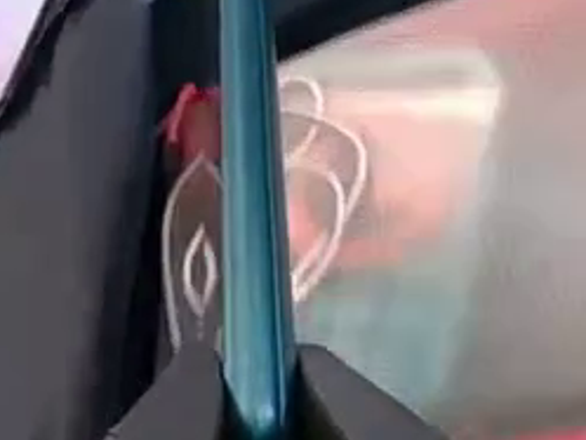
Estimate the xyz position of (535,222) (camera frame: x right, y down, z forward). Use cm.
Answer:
(9.4, 0.1, 31.7)

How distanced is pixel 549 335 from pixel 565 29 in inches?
5.81

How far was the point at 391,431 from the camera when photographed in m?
0.08

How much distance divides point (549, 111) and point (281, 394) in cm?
28.1

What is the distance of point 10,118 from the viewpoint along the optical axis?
16.68 inches

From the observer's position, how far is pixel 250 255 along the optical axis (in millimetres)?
99

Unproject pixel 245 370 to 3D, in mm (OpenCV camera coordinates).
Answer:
(-6, 18, 92)

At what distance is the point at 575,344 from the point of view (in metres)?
0.29

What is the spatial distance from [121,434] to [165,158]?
288 mm

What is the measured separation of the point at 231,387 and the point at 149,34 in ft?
0.96

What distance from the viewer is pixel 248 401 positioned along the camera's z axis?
0.294 feet

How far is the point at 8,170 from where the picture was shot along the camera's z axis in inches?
16.19

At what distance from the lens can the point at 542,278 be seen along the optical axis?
0.30 metres

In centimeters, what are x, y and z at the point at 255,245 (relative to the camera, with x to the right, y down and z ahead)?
(-0.5, 0.3, 10.0)

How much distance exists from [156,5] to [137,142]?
6.7 centimetres

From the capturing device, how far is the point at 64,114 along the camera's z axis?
1.227ft

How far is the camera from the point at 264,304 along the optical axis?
0.315 ft
